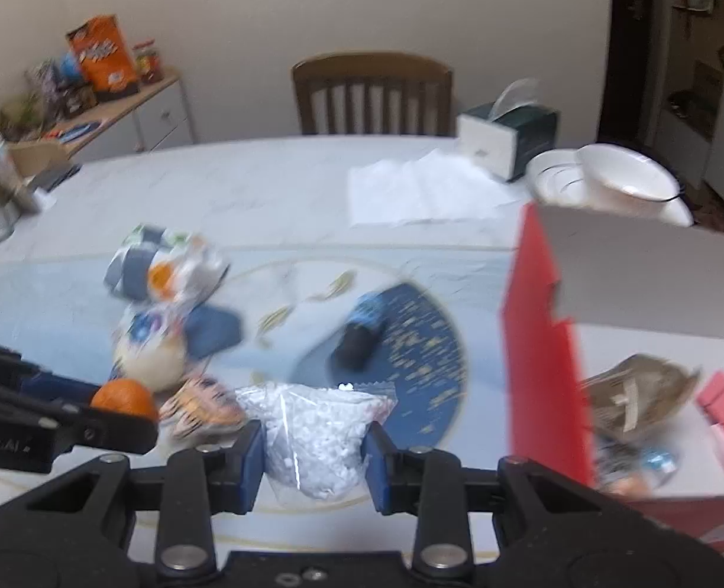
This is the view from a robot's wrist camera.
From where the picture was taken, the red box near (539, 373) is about 23 cm away.
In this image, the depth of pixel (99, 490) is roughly 7 cm.
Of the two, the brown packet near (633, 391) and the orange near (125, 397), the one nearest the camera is the orange.
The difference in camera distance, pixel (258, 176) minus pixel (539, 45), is -48 cm.
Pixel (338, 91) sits 119 cm from the camera.
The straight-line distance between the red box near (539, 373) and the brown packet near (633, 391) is 7 cm.
